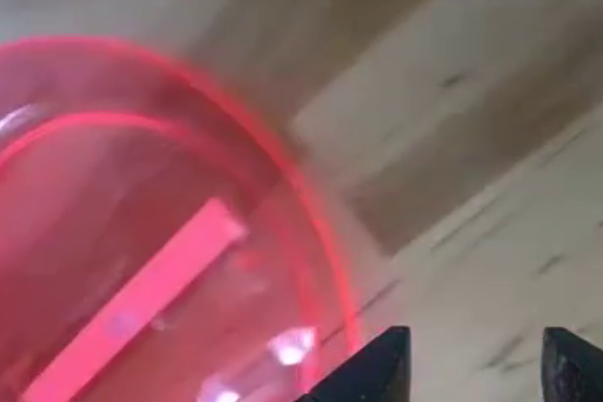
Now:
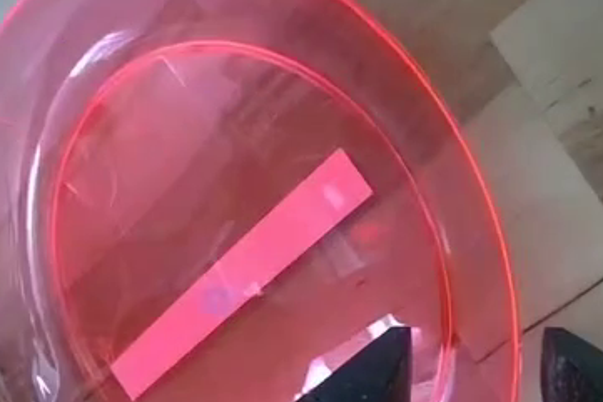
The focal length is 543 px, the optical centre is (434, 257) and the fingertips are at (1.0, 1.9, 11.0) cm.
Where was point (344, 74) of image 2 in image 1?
[205, 138]
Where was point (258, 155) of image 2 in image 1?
[140, 204]
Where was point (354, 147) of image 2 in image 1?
[224, 196]
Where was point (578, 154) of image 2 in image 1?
[356, 208]
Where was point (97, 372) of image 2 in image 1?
[9, 399]
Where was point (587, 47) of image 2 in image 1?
[355, 134]
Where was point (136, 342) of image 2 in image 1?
[45, 370]
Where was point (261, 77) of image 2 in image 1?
[136, 140]
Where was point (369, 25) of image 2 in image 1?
[217, 103]
